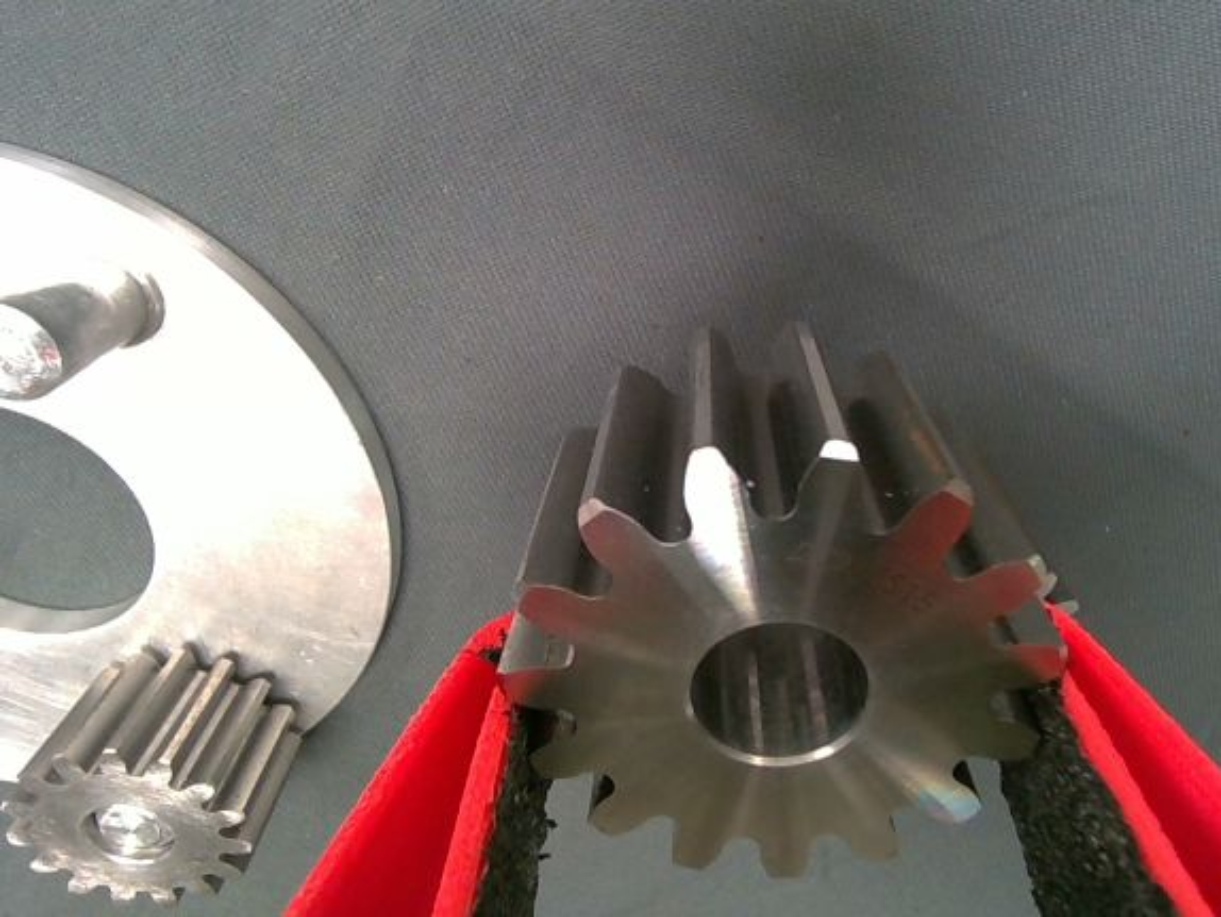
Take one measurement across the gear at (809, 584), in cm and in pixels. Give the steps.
Actual span ~ 4.5 cm
Opposite edges: (559, 775), (958, 471)
Apparent span = sqrt((958 - 559)**2 + (775 - 471)**2) = 502 px
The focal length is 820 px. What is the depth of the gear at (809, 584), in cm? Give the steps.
Depth = focal length * actual span / apparent span = 820 * 4.5 / 502 = 7.4 cm
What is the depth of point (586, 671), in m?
0.071
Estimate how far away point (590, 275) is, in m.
0.140
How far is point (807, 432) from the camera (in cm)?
6.9
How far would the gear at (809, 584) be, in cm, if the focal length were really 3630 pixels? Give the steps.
Depth = focal length * actual span / apparent span = 3630 * 4.5 / 502 = 32.5 cm
